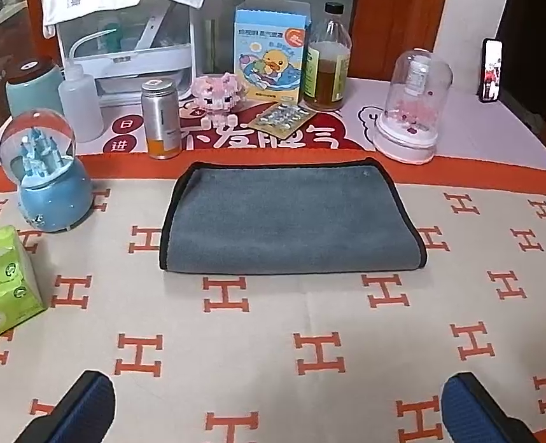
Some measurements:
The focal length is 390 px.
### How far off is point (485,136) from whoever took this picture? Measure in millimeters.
Approximately 697 mm.

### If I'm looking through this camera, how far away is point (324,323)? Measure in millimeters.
Approximately 382 mm.

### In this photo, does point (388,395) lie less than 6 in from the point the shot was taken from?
No.

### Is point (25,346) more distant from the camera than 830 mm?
No.

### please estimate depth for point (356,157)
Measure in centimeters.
Approximately 58.9 cm.

